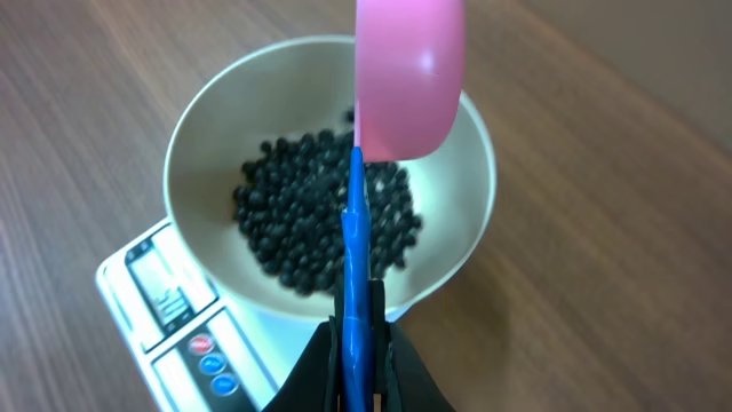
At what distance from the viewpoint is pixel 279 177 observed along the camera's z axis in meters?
0.24

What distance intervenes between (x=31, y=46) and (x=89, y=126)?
4.80 inches

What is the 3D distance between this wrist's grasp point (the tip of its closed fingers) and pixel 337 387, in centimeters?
1.8

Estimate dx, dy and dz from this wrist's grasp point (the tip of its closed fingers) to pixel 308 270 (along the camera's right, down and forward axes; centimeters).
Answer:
(-3.2, 0.4, 12.8)

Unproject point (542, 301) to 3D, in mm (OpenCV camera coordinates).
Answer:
(131, 70, 267)

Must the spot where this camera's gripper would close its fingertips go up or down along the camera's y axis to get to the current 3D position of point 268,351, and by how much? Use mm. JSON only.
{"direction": "down", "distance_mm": 54}

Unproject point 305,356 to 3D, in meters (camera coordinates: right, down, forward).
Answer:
(-0.011, 0.030, 0.073)

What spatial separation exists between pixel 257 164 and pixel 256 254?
64 mm

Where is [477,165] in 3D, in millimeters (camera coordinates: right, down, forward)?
(63, -22, 202)

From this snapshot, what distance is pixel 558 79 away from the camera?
35.8 centimetres

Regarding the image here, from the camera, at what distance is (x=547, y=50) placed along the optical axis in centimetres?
37.4

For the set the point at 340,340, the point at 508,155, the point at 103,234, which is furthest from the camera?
the point at 508,155

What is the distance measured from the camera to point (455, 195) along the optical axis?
0.725 feet

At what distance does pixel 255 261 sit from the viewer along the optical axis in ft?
0.73

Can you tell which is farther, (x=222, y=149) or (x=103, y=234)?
(x=103, y=234)

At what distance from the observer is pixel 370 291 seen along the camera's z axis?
8.8 cm

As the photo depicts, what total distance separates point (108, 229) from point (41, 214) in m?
0.06

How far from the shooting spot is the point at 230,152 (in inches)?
9.18

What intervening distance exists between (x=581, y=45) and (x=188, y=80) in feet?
1.29

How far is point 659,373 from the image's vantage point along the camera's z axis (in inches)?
9.82

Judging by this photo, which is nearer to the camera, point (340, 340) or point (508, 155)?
point (340, 340)

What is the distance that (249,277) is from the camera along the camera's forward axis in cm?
20.8

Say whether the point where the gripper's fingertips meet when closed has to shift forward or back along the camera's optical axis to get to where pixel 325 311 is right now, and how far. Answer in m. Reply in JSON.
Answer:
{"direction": "forward", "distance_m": 0.099}

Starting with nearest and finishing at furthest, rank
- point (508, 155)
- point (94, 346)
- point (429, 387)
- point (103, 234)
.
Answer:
point (429, 387) < point (94, 346) < point (103, 234) < point (508, 155)

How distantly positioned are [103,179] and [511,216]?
327 mm

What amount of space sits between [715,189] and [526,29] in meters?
0.23
